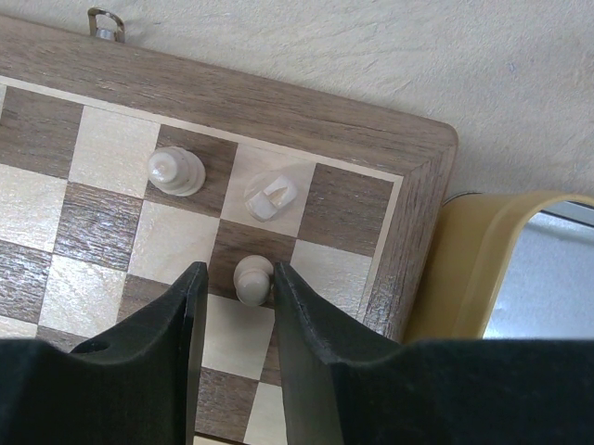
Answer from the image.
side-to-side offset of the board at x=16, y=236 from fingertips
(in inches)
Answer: left 3.5
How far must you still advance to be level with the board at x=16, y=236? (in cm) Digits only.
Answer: 1.5
